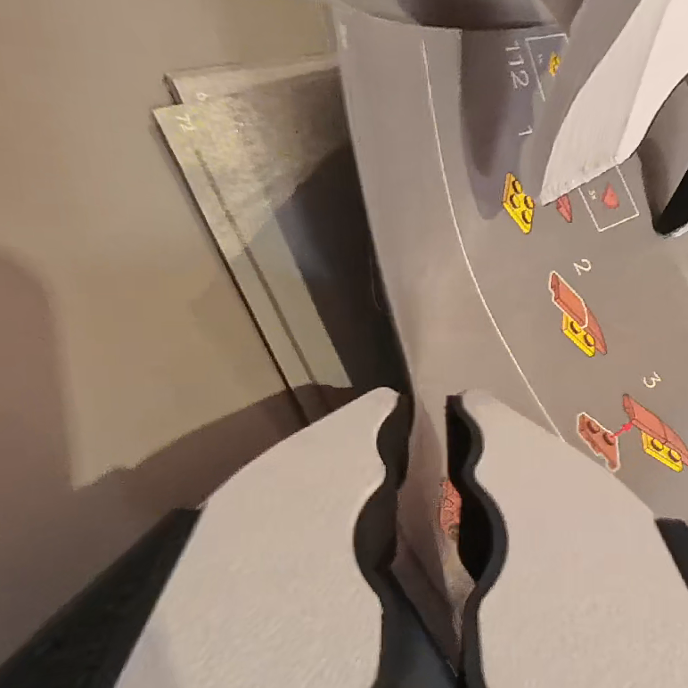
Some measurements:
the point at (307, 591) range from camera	8.1 centimeters
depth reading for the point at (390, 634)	7.4 centimeters
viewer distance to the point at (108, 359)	14.6 centimeters
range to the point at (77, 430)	14.0 centimeters
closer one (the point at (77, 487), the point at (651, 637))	the point at (651, 637)
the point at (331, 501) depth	9.6 centimeters
